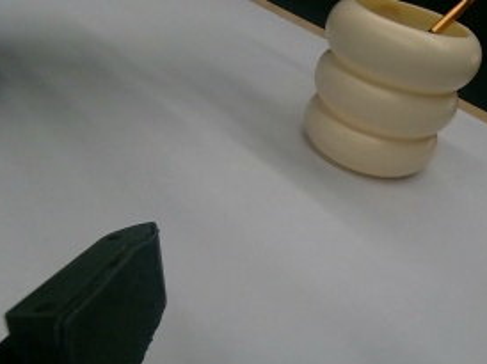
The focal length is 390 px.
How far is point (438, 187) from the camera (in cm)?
29.1
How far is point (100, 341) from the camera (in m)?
0.07
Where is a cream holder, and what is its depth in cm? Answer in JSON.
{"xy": [395, 68], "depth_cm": 22.4}
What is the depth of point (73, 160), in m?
0.22
